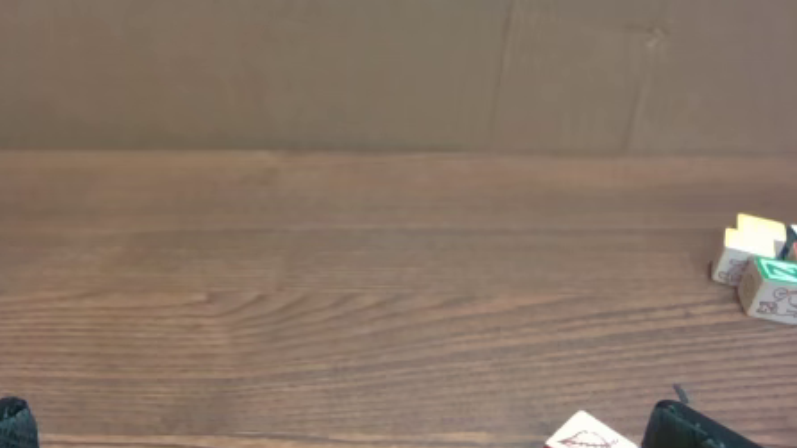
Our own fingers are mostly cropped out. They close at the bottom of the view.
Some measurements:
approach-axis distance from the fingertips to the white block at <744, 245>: 29.2cm
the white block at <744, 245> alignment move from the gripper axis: 29.4cm to the right and 12.0cm down
